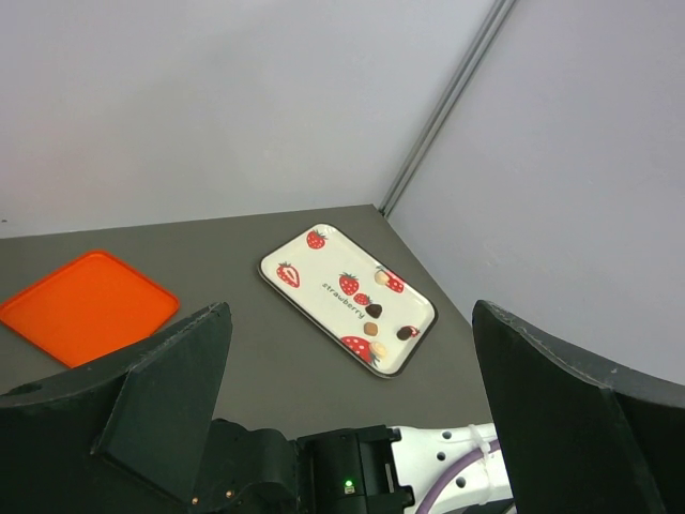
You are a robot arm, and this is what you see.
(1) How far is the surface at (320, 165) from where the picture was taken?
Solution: 94.8 cm
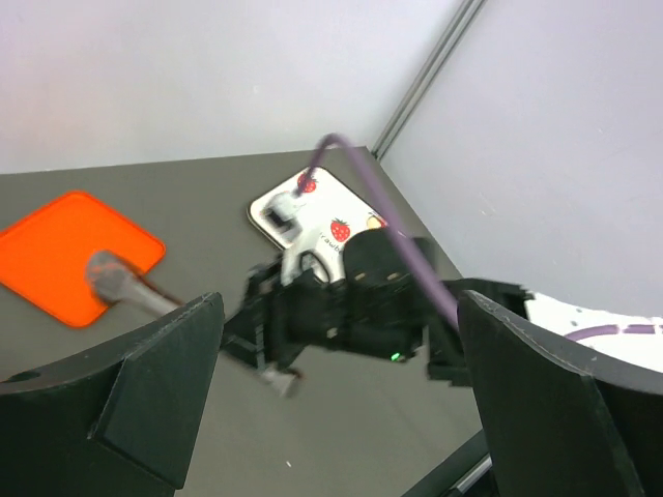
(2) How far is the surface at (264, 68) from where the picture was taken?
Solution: 72.3 cm
